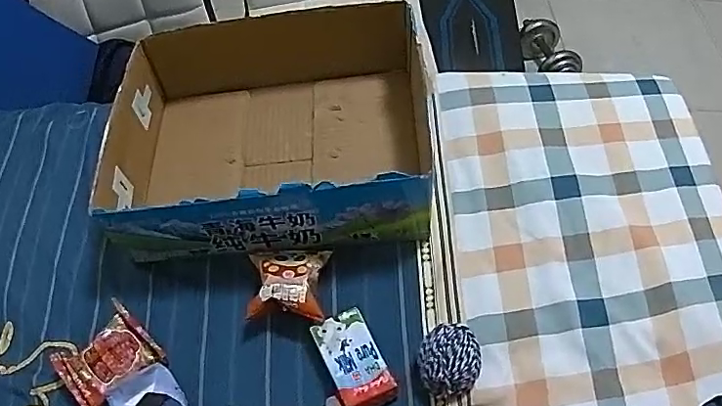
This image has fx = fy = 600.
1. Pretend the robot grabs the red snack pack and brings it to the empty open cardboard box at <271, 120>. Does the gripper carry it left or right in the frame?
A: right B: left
A
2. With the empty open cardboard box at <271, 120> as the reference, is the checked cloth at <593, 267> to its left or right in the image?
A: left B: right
B
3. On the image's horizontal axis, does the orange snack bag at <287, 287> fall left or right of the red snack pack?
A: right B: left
A
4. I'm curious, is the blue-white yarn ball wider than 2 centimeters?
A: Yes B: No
A
